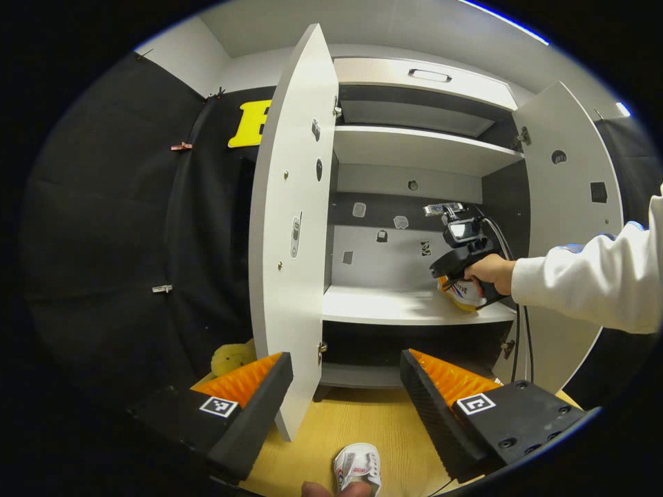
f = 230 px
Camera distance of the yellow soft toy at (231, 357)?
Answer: 21.4 in
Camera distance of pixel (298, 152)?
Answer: 9.1 in
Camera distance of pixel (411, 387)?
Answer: 4.1 in
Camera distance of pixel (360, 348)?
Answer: 22.8 in
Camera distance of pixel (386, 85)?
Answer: 15.4 in
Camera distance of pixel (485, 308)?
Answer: 16.7 in
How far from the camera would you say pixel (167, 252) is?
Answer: 31.2 in
